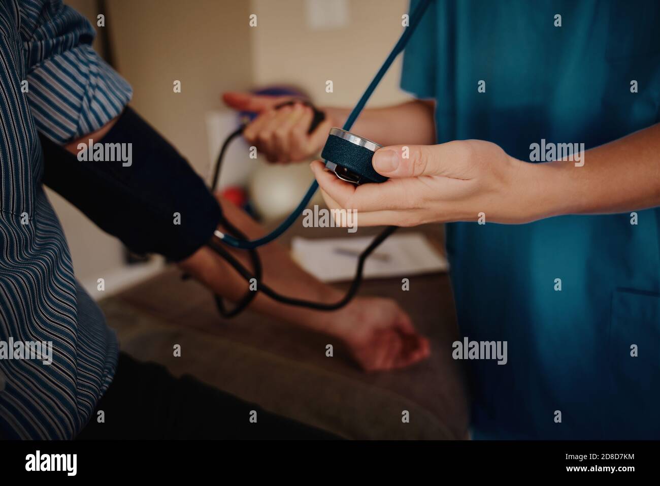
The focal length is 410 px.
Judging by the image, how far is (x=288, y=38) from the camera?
2123 mm

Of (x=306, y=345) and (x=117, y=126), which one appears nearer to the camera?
(x=117, y=126)

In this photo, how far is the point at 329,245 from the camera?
3.67 ft

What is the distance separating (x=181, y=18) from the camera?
6.20 ft

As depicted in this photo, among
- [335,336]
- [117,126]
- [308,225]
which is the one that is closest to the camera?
[117,126]

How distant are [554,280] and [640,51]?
0.31 m

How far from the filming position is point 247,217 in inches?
30.3

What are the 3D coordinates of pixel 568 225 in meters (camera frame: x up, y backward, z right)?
(0.03, -0.58, 0.34)

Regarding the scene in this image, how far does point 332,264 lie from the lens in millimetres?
1011

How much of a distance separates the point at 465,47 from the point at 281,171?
1634 millimetres

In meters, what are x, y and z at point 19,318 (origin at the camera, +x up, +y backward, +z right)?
(-0.06, -0.34, -0.26)

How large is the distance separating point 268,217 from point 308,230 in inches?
39.3

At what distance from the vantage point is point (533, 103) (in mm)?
580

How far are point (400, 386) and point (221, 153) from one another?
509mm

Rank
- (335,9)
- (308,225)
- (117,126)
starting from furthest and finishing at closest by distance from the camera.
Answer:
(335,9)
(308,225)
(117,126)

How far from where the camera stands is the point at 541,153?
0.59 metres

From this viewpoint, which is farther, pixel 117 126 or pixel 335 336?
pixel 335 336

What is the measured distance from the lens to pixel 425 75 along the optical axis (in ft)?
2.42

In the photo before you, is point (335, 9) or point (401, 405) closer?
point (401, 405)

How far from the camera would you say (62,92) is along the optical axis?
451 millimetres

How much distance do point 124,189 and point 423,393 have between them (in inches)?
20.6

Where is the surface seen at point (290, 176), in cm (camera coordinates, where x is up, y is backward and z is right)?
(35, -218, -21)

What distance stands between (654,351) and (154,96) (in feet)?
6.82
